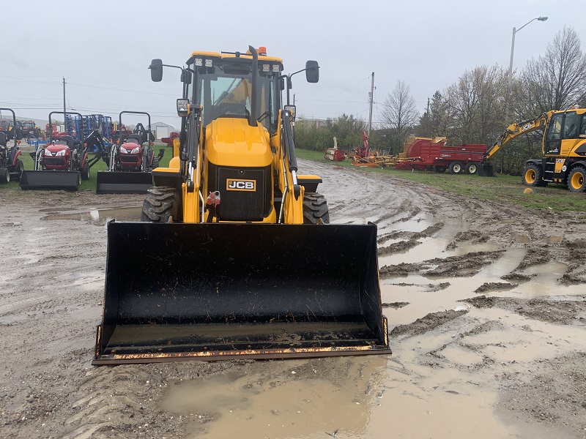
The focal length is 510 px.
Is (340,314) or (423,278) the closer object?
(340,314)

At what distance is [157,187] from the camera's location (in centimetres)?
608

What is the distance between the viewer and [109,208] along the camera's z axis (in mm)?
12289

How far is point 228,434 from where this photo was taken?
3.06 meters

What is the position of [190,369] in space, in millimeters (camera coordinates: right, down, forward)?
(-754, 1106, 3779)

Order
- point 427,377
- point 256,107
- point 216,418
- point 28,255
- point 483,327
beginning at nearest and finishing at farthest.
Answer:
point 216,418
point 427,377
point 483,327
point 256,107
point 28,255

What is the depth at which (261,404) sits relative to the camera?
339 cm

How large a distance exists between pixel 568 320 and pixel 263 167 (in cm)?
343

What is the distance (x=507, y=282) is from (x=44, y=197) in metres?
12.0

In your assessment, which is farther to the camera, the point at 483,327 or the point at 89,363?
the point at 483,327

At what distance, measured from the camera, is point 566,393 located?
358cm

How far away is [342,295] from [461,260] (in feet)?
12.1

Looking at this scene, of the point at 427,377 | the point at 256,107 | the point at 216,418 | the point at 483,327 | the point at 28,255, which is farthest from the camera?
the point at 28,255

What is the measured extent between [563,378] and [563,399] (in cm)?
37

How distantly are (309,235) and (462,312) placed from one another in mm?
1980

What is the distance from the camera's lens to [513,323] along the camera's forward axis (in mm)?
4980

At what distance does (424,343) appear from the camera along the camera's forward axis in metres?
4.47

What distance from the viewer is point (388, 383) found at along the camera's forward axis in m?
3.72

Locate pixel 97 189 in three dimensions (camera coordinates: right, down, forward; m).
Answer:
(-5.60, -0.87, 14.63)

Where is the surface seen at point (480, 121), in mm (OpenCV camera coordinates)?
(11812, -6218, 32312)

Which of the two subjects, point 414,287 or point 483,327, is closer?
point 483,327

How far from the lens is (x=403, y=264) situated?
732cm

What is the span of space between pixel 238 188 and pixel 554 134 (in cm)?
1831
